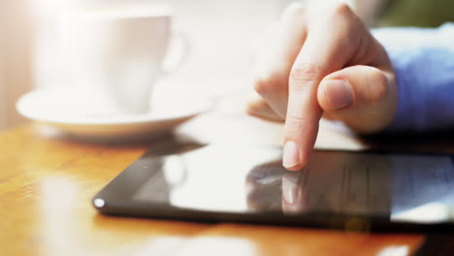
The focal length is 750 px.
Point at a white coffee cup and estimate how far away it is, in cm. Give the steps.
Location: (116, 53)
Opposite edges: (65, 13), (154, 83)
Span in the image = √((154 − 65)² + (83 − 13)²) = 113 px
True span ≈ 9.0 cm
Distance from the camera = focal length × true span ÷ span in the image = 750 × 9.0 ÷ 113 = 59.7 cm
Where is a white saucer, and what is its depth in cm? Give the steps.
Location: (98, 113)
Opposite edges: (16, 108), (207, 110)
Span in the image = √((207 − 16)² + (110 − 108)²) = 191 px
True span ≈ 15.2 cm
Distance from the camera = focal length × true span ÷ span in the image = 750 × 15.2 ÷ 191 = 59.7 cm
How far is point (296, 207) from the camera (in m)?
0.41
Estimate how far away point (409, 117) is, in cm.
59.0
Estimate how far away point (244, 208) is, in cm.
41.1
